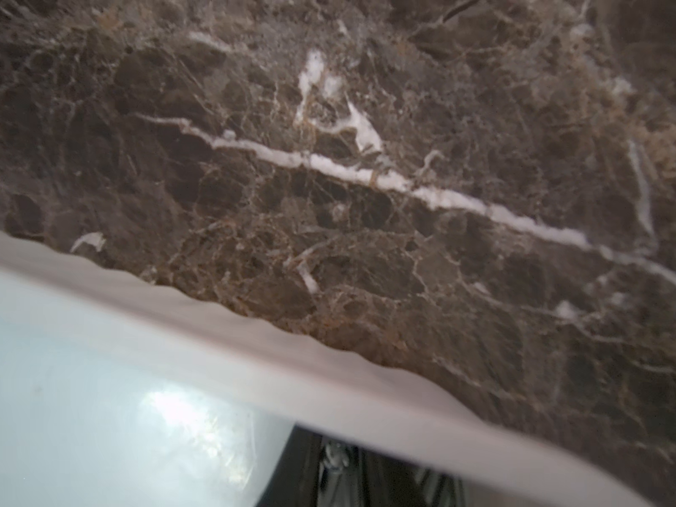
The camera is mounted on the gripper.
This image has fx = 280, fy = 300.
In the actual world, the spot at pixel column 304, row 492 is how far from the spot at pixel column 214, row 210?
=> 8.6 cm
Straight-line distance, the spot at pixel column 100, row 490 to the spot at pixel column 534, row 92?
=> 20.4 cm
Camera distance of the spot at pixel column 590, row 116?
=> 10.8 cm
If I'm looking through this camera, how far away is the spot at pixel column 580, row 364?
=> 10.2 cm
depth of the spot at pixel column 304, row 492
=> 6.3 cm
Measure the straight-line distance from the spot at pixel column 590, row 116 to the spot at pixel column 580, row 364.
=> 8.6 cm
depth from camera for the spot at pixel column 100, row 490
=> 9.6 cm
